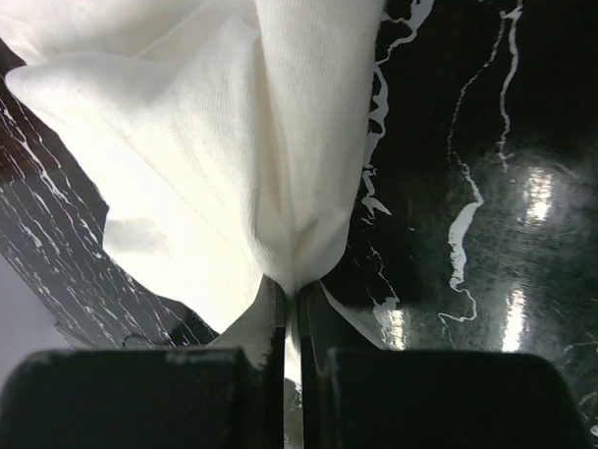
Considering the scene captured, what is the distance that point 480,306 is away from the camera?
0.171 meters

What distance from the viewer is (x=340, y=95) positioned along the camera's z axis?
11.9 centimetres

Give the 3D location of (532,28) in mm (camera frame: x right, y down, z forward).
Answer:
(63, -53, 104)

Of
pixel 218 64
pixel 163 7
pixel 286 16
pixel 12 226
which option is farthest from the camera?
pixel 12 226

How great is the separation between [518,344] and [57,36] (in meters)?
0.280

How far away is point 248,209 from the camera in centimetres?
12.5

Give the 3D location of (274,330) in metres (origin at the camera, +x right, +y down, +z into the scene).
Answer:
(-0.006, 0.024, 0.088)

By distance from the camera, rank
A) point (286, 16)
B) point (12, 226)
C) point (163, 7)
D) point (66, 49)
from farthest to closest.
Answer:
point (12, 226) → point (66, 49) → point (163, 7) → point (286, 16)

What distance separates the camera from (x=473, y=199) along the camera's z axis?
0.467 feet

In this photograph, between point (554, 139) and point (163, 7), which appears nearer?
point (554, 139)

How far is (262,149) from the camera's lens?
126 mm

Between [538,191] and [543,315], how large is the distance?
6.0cm

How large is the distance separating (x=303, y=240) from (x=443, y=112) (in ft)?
0.208

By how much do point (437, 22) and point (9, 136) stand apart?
370 millimetres

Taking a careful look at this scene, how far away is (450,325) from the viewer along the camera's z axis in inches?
7.40

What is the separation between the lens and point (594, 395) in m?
0.167

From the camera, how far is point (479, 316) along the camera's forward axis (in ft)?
0.573

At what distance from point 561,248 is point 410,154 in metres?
0.063

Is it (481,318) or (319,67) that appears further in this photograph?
(481,318)

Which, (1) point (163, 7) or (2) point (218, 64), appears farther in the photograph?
(1) point (163, 7)

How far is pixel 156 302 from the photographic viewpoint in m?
0.389

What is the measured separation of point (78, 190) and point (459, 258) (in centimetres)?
30.9

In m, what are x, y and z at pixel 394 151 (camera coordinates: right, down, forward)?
(0.036, -0.028, 0.147)
